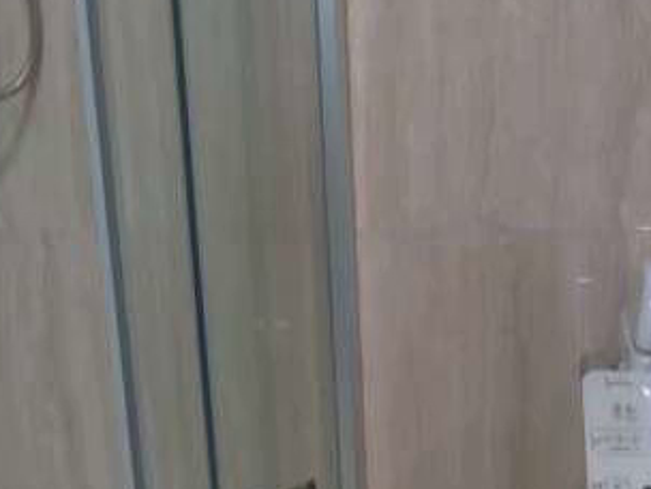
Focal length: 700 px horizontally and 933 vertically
[request] Is the spot at 559,149 at less than 200 cm from the camera?
[reply] yes
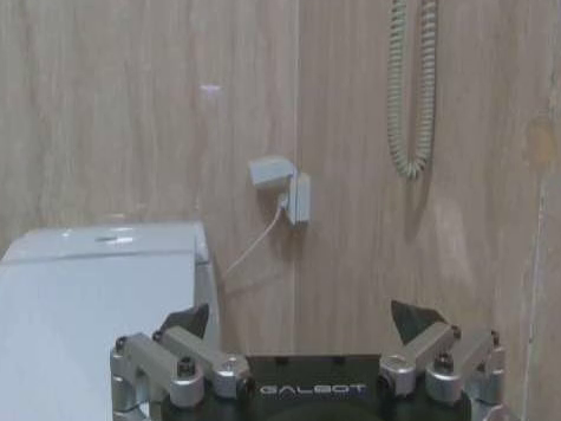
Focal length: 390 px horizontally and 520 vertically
[request] Is the spot at 19,231 at less than 190 cm from the camera?
[reply] yes
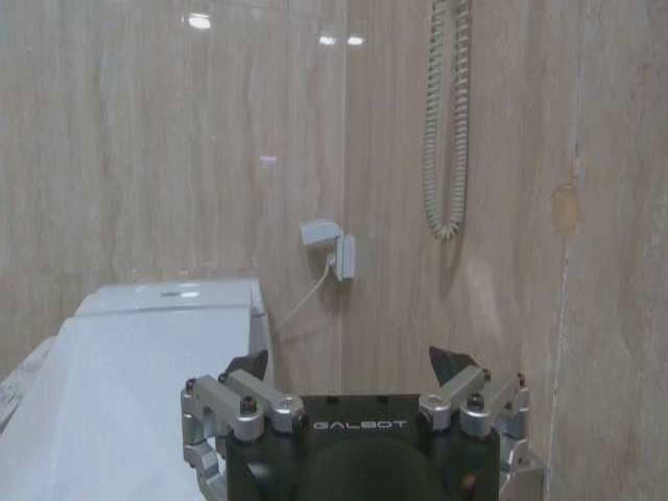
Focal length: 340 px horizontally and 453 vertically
[request] Is the spot at 385,348 at less than 40 cm from the camera?
[reply] no
